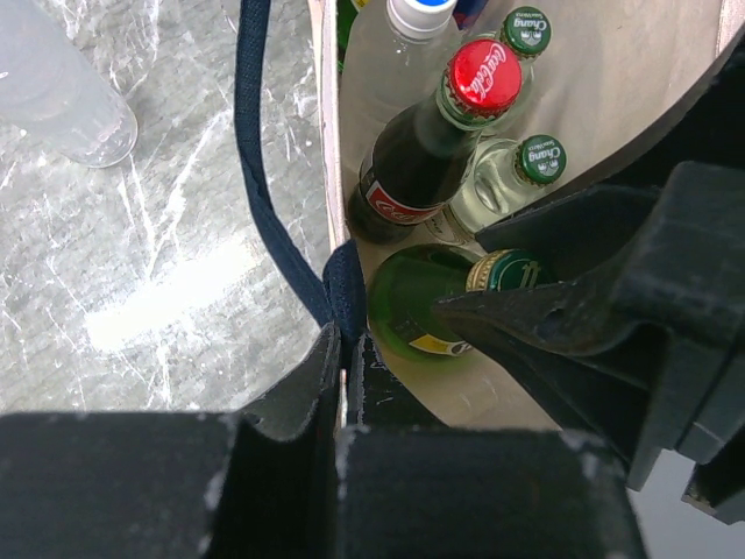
Is the canvas bag near (636, 104) less than 10 cm from the gripper's fingertips?
=> No.
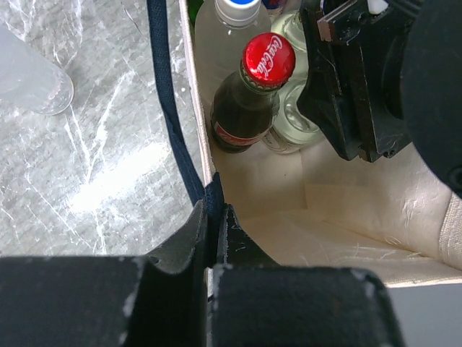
Is the red cap near (268, 61) less than 20 cm from the gripper's fingertips?
=> Yes.
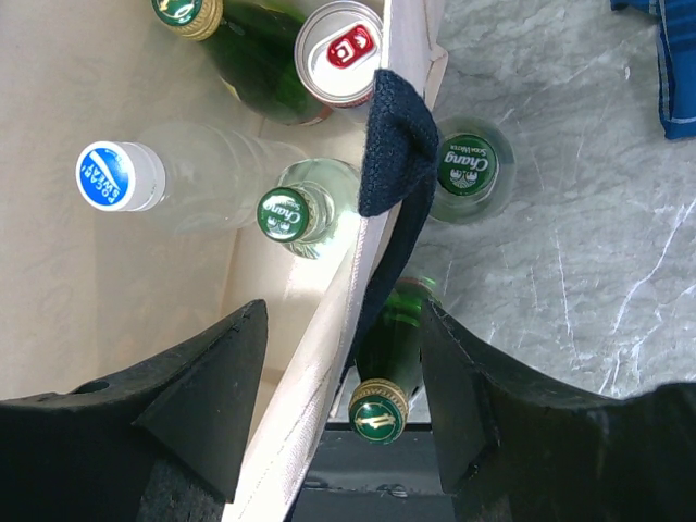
Is the green bottle near (383, 381) less than 4 cm from the gripper's fingertips?
=> No.
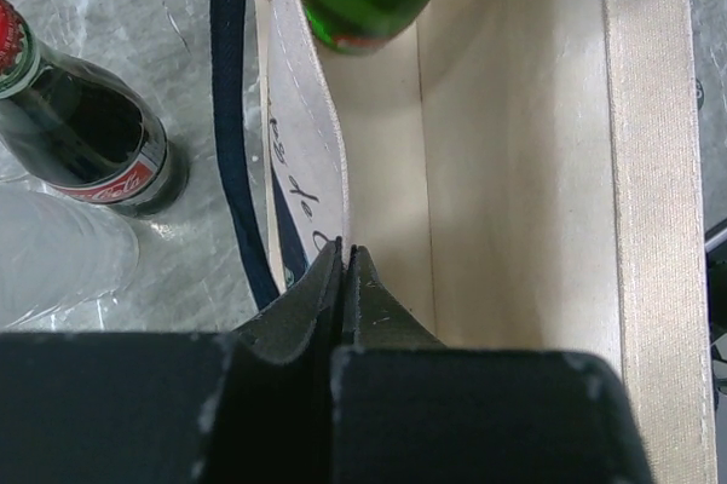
Is the red-capped cola bottle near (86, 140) less than 20 cm from the gripper's fingertips?
=> Yes.
